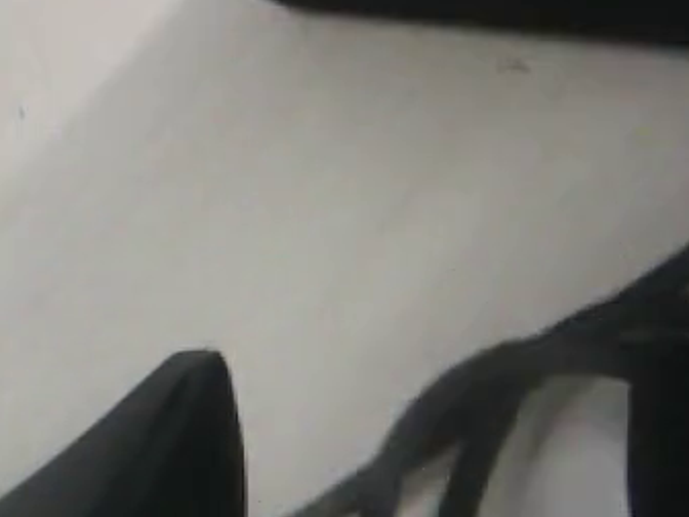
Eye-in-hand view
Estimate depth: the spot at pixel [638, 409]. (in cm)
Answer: 11.1
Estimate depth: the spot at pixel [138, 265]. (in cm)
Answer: 27.3
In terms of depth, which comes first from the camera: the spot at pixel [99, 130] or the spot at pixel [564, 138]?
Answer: spot at pixel [564, 138]
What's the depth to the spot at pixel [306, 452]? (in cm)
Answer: 23.8
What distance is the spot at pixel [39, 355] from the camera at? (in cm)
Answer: 27.7
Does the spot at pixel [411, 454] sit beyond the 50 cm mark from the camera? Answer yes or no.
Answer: no
